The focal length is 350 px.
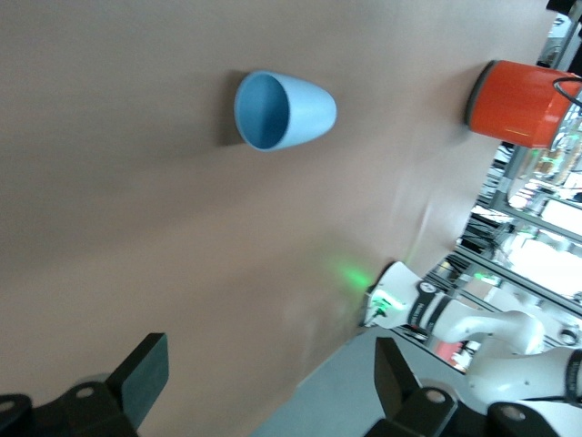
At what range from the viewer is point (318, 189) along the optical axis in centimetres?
56.0

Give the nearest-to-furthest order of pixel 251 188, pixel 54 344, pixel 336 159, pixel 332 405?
pixel 54 344 → pixel 251 188 → pixel 336 159 → pixel 332 405

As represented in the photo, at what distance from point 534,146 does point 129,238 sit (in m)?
0.907

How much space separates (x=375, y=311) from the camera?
981 millimetres

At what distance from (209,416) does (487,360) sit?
62.8cm

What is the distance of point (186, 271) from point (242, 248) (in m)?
0.086

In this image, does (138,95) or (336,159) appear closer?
(138,95)

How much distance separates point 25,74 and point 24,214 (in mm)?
105

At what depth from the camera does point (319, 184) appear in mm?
555

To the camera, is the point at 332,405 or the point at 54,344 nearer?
the point at 54,344

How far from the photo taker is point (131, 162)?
0.317 m

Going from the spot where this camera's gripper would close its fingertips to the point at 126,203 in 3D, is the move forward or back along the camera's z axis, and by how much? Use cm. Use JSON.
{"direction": "forward", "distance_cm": 16.8}

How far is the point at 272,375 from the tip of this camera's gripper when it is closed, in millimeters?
638

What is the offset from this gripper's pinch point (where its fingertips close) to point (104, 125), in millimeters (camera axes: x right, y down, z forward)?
(-145, -142, 122)

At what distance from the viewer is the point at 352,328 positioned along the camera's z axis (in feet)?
3.269

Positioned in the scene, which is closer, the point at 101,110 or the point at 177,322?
the point at 101,110

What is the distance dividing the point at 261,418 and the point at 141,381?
2.592 ft

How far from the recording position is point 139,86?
294 mm

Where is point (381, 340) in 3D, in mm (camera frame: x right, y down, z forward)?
(36, 48, 143)

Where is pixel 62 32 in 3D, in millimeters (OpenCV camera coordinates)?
(-159, -131, 241)

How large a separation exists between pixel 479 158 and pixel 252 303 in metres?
0.989

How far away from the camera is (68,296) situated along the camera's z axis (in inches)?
13.00

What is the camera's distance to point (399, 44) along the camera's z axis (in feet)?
1.791

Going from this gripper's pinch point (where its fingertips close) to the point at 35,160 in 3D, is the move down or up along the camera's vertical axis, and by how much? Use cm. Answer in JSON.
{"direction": "up", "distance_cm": 10.9}

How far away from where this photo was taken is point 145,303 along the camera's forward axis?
1.319ft

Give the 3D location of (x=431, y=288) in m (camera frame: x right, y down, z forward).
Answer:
(0.366, 0.174, 0.934)

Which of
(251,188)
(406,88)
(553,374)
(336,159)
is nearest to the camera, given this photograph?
(251,188)
